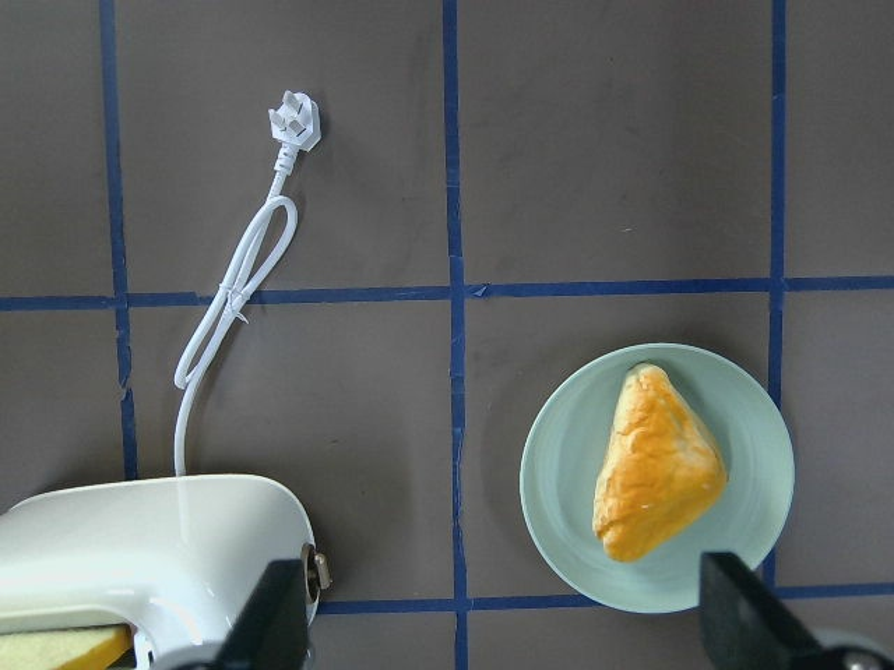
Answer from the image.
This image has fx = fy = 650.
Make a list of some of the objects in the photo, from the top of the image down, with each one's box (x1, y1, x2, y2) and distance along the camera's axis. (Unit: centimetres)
- light green plate: [520, 343, 795, 613]; 47.6 cm
- bread slice: [592, 363, 728, 561]; 43.8 cm

